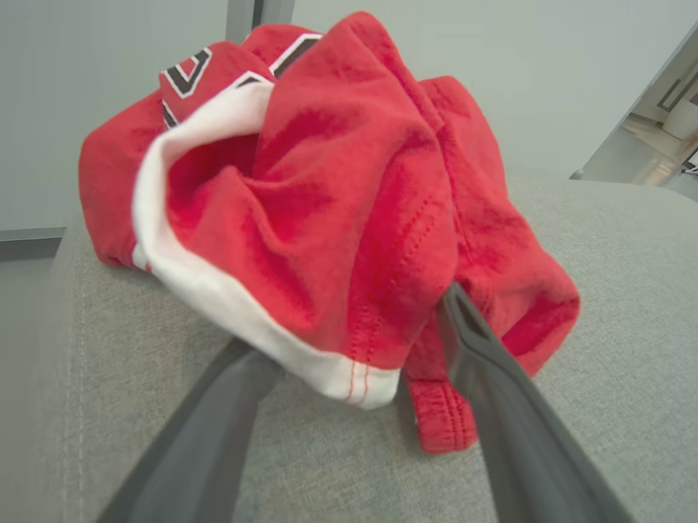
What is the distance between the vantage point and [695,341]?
28.4cm

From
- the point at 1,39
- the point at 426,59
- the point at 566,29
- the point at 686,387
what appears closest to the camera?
the point at 686,387

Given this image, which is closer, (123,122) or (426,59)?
(123,122)

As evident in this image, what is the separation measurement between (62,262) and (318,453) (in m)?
0.21

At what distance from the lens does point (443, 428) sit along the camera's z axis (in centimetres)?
14.5

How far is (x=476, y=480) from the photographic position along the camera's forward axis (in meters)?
0.16

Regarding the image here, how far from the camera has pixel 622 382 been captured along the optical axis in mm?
223

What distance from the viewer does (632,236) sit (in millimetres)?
405

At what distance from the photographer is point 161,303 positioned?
0.19 metres

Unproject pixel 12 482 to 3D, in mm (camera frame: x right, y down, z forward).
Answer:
(-364, 240, 365)

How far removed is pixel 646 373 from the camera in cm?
23.6

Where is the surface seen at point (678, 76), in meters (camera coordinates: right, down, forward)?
(3.191, -1.793, 3.260)

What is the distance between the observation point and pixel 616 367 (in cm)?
23.2

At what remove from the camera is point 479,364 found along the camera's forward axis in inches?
3.06

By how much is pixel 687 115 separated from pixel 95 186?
4.96m

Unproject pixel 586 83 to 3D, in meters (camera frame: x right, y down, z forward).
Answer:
(0.551, -0.412, 0.802)

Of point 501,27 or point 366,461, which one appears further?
point 501,27

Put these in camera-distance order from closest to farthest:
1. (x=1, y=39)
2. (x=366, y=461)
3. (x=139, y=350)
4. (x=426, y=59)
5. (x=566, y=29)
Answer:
(x=366, y=461) → (x=139, y=350) → (x=1, y=39) → (x=426, y=59) → (x=566, y=29)

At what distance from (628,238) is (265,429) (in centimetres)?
43.9

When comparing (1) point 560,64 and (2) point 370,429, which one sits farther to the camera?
(1) point 560,64

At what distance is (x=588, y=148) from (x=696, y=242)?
64.8 centimetres

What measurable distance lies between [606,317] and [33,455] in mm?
368

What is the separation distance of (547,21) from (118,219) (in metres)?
0.79
